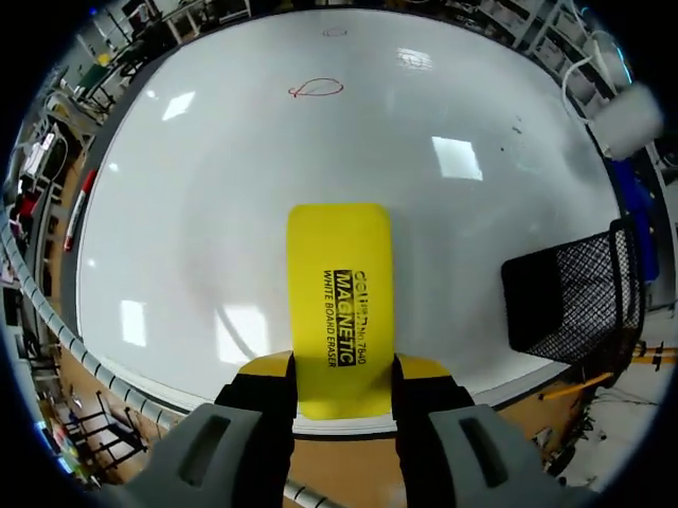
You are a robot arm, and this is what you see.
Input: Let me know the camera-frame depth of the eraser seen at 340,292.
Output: approx. 93 mm
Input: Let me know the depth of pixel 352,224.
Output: approx. 97 mm
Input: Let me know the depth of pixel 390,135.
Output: approx. 151 mm
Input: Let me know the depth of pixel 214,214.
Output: approx. 141 mm
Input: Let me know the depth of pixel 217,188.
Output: approx. 145 mm
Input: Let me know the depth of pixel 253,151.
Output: approx. 149 mm
